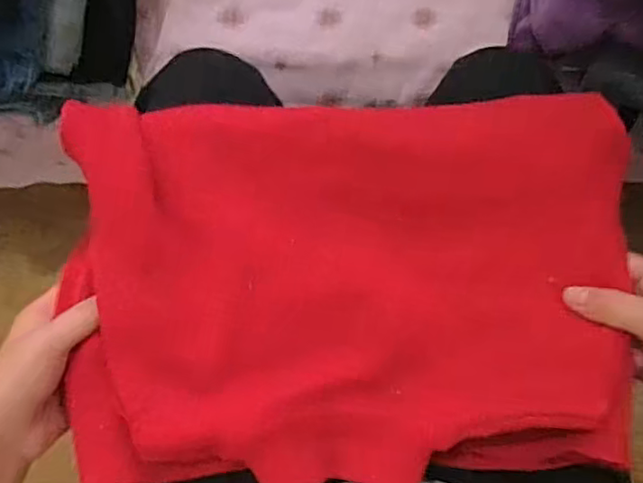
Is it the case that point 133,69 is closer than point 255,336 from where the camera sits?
No

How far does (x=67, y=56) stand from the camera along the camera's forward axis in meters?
0.548

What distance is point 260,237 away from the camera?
42.6 cm

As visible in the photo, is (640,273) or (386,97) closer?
(640,273)

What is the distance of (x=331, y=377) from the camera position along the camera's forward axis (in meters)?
0.395

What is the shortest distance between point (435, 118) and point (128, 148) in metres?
0.210

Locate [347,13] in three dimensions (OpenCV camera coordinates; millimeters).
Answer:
(27, -223, 632)

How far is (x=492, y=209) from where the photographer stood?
0.410 m

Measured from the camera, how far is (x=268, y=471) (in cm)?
38.3

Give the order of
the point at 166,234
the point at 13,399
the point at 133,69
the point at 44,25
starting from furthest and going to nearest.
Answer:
the point at 133,69 → the point at 44,25 → the point at 166,234 → the point at 13,399

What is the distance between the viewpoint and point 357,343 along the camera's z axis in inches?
15.77

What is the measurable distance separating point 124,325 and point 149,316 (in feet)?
0.052

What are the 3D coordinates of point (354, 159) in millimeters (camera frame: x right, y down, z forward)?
(24, -56, 439)

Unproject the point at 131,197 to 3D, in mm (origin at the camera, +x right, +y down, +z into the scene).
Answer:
(-124, -28, 416)

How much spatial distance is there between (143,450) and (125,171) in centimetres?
17.9

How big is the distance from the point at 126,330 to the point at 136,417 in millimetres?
54

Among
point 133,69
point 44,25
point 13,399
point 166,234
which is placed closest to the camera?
point 13,399

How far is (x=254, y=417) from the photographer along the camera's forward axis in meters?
0.389

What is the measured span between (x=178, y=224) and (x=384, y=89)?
0.292 m

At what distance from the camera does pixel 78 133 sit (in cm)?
42.0

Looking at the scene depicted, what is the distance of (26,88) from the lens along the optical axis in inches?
20.60

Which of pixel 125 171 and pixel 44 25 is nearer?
pixel 125 171

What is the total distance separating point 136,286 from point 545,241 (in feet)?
0.867
